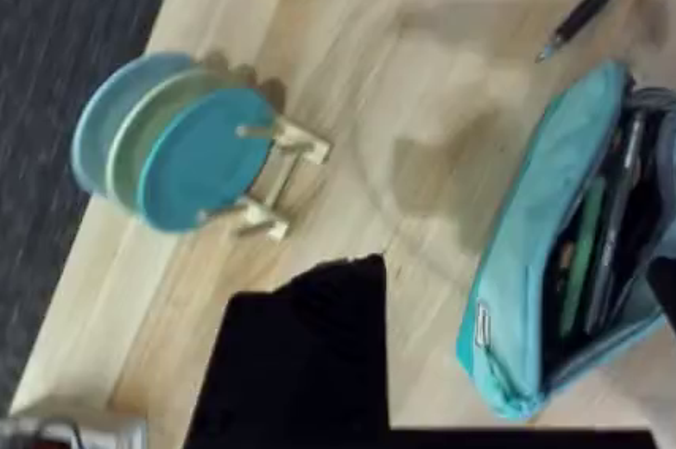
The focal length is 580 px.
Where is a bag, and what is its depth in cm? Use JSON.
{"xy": [524, 358], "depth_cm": 32.7}
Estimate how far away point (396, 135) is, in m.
0.417
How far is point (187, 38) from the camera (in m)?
0.441
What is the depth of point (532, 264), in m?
0.313
